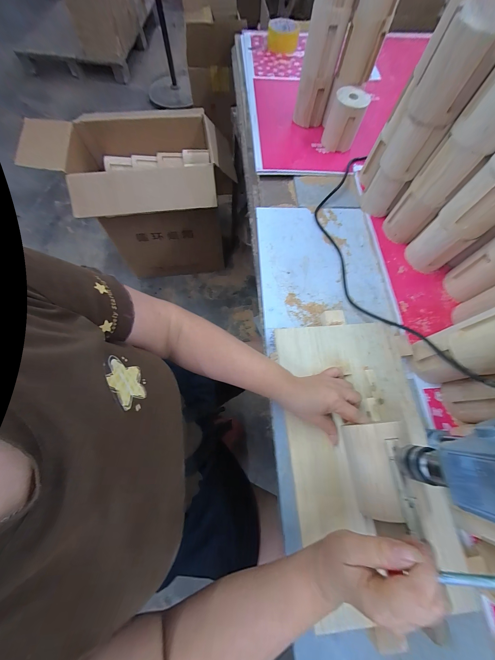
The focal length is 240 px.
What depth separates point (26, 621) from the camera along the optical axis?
132mm

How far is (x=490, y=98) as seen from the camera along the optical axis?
32.5cm

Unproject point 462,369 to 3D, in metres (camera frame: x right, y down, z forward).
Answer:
(0.306, 0.056, 0.347)

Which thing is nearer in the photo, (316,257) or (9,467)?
(9,467)

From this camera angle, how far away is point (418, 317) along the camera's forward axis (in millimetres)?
482

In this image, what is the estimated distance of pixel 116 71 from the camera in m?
1.756

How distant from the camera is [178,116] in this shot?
2.870 ft

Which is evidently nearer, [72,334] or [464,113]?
[72,334]

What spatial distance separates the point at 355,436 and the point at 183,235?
950 mm

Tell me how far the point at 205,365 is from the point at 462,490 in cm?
27.4

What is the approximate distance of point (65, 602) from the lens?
14.7cm

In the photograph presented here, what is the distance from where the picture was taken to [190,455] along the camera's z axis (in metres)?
0.382

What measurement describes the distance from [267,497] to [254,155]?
79.3 centimetres

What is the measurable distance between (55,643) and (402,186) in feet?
2.369

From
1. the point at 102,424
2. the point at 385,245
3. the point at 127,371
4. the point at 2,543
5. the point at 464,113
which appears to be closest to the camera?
the point at 2,543

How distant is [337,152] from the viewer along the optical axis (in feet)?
2.097

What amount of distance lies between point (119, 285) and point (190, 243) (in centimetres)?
89.2

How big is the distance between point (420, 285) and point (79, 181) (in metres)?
0.993

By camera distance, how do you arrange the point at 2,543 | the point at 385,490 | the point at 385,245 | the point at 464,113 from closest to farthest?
the point at 2,543 → the point at 385,490 → the point at 464,113 → the point at 385,245

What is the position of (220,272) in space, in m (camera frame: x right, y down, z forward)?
(-0.141, -0.306, 1.292)

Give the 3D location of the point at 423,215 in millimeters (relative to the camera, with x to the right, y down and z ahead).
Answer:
(346, -225, 478)

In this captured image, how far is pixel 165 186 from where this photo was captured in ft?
2.470

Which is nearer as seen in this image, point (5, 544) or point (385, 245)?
point (5, 544)
